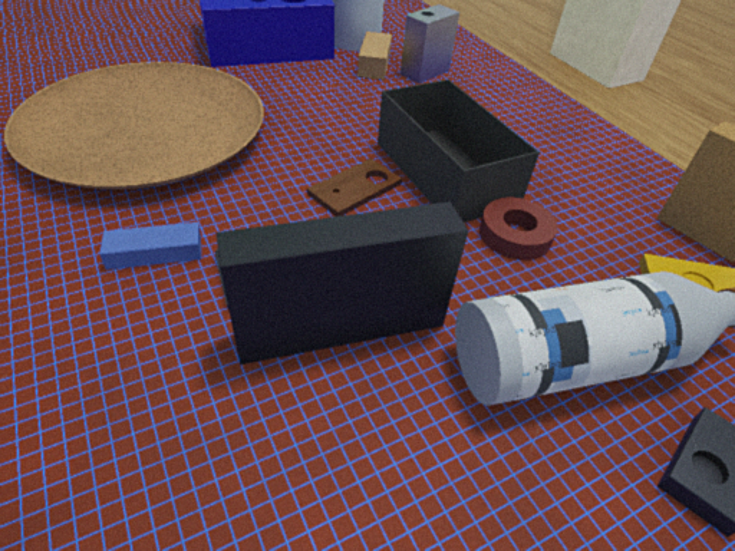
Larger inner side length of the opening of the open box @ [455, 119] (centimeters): 15.4 centimeters
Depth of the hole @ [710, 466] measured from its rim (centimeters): 0.7 centimeters
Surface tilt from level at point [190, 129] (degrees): 0°
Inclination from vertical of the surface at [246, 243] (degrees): 90°
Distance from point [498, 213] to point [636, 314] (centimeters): 17.6 centimeters
